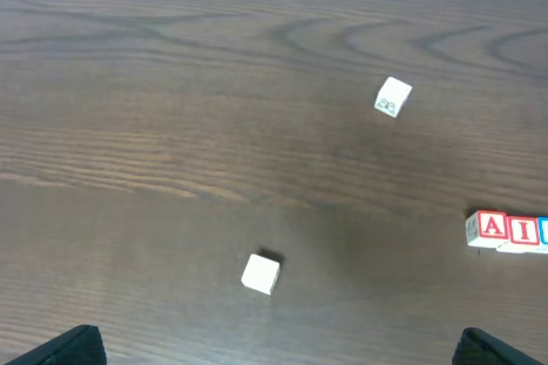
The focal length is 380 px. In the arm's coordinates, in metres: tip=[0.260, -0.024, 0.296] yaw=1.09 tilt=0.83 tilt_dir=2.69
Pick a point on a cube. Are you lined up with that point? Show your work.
Cube: pixel (487, 234)
Where the gripper would land if lowered vertically: (281, 358)
Offset right in the picture ~ 0.208 m
Offset up in the picture ~ 0.120 m
Picture right, in the arm's axes = (cos(yaw), sin(yaw)) = (cos(1.09), sin(1.09)) = (0.462, 0.887)
Picture up, in the arm's axes = (-sin(yaw), cos(yaw)) = (-0.887, 0.462)
Move = offset right * picture right + offset up * picture up = 0.208 * (0.462, 0.887) + 0.120 * (-0.887, 0.462) = (-0.010, 0.240) m
Target = tip + move = (0.260, -0.024) + (-0.010, 0.240) = (0.250, 0.216) m
Length of the move = sqrt((-0.010)**2 + 0.240**2) = 0.240 m
Lined up (within 0.02 m)? 0.240 >= 0.02, so no
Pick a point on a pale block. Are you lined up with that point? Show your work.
Pale block: pixel (263, 269)
Where the gripper would land if lowered vertically: (281, 358)
Offset right in the picture ~ -0.019 m
Offset up in the picture ~ 0.084 m
Picture right, in the arm's axes = (cos(yaw), sin(yaw)) = (cos(1.09), sin(1.09)) = (0.462, 0.887)
Picture up, in the arm's axes = (-sin(yaw), cos(yaw)) = (-0.887, 0.462)
Move = offset right * picture right + offset up * picture up = -0.019 * (0.462, 0.887) + 0.084 * (-0.887, 0.462) = (-0.083, 0.022) m
Target = tip + move = (0.260, -0.024) + (-0.083, 0.022) = (0.177, -0.002) m
Length of the move = sqrt((-0.083)**2 + 0.022**2) = 0.086 m
Lined up (within 0.02 m)? 0.086 >= 0.02, so no
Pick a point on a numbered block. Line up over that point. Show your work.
Numbered block: pixel (523, 242)
Where the gripper would land if lowered vertically: (281, 358)
Offset right in the picture ~ 0.243 m
Offset up in the picture ~ 0.111 m
Picture right, in the arm's axes = (cos(yaw), sin(yaw)) = (cos(1.09), sin(1.09)) = (0.462, 0.887)
Picture up, in the arm's axes = (-sin(yaw), cos(yaw)) = (-0.887, 0.462)
Move = offset right * picture right + offset up * picture up = 0.243 * (0.462, 0.887) + 0.111 * (-0.887, 0.462) = (0.014, 0.267) m
Target = tip + move = (0.260, -0.024) + (0.014, 0.267) = (0.274, 0.243) m
Length of the move = sqrt(0.014**2 + 0.267**2) = 0.267 m
Lined up already (within 0.02 m)? 0.267 >= 0.02, so no
